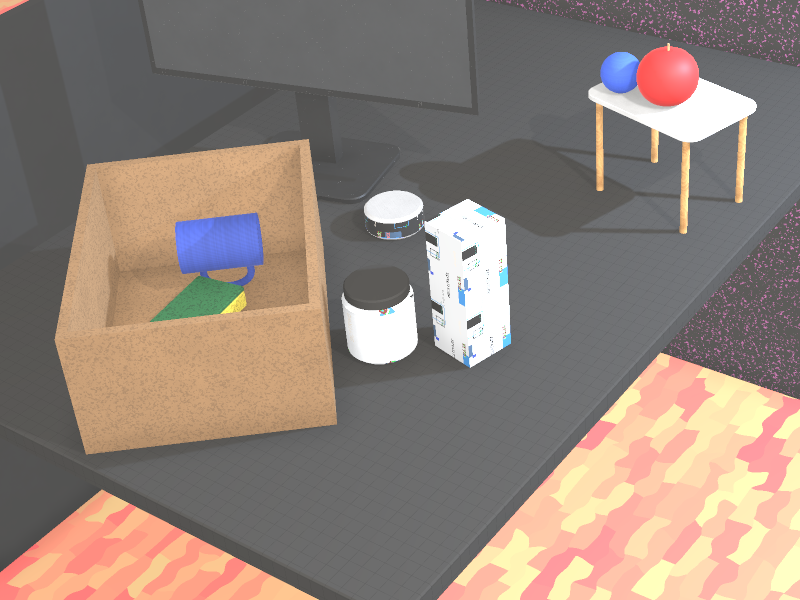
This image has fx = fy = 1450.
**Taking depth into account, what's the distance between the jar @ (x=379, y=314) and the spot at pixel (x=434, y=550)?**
0.34 m

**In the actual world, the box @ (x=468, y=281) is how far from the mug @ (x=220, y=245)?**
0.37 m

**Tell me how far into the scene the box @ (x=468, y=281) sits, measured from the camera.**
1.73 m

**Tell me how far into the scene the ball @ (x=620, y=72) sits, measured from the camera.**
1.98 m

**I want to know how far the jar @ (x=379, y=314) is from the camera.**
1.77 m

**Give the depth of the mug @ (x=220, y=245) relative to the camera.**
1.91 m

